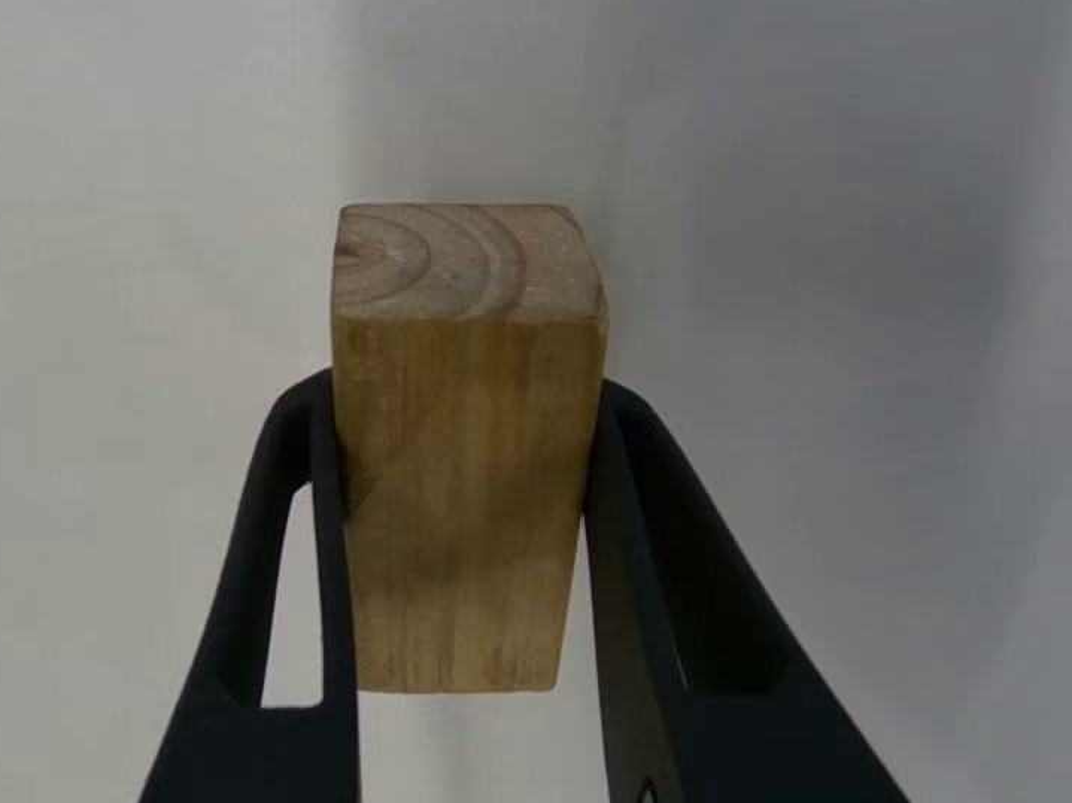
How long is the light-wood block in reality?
64 millimetres.
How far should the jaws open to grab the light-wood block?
29 millimetres.
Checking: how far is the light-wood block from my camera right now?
111 millimetres.
